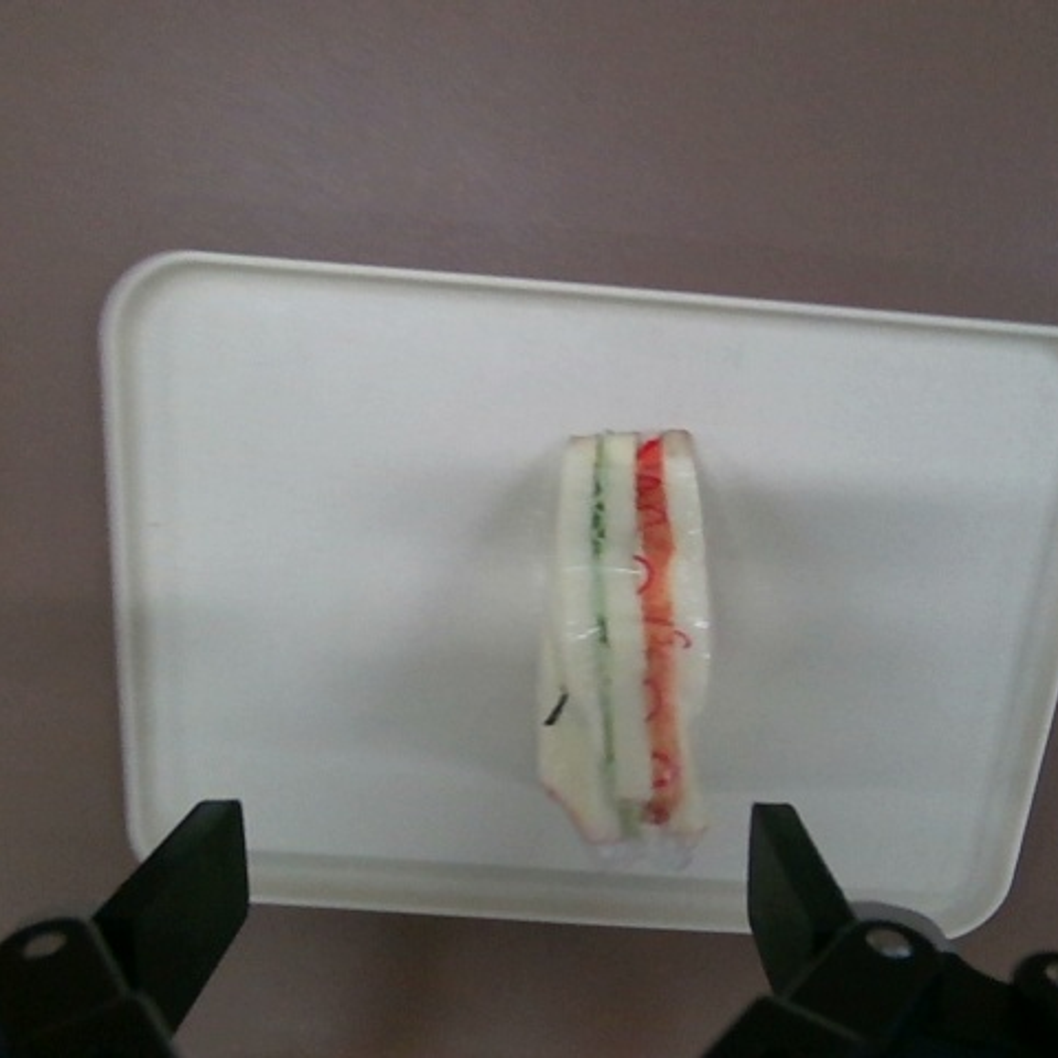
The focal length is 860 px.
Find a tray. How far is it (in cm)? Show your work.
Position in the image: (300, 554)
Edge pixels: (567, 919), (620, 289)
Size in pixels = √((620 - 567)² + (919 - 289)²) = 632 px
Real size ≈ 26.7 cm
Distance = focal length × real size / size in pixels = 860 × 26.7 / 632 = 36.3 cm
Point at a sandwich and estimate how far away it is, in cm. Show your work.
Position in the image: (629, 649)
Edge pixels: (617, 845), (632, 435)
Size in pixels = √((632 - 617)² + (845 - 435)²) = 410 px
Real size ≈ 13.7 cm
Distance = focal length × real size / size in pixels = 860 × 13.7 / 410 = 28.7 cm
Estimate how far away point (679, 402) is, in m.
0.321
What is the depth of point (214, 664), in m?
0.346
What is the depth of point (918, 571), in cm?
34.0
